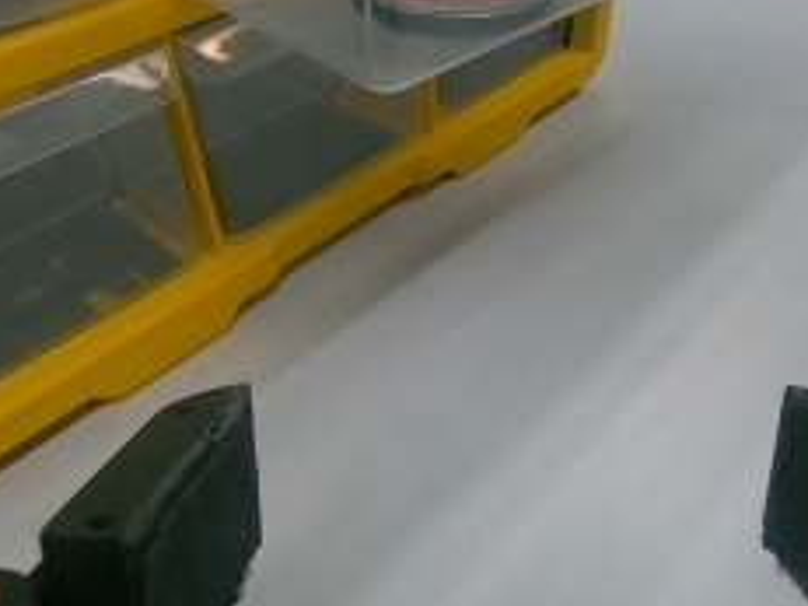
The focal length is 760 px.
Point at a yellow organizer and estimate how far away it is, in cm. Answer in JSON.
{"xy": [120, 61], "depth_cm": 22.1}
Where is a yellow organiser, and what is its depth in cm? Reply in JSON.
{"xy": [19, 183], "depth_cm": 22.0}
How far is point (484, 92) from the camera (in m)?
0.375
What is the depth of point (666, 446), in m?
0.261
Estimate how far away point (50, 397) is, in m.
0.253
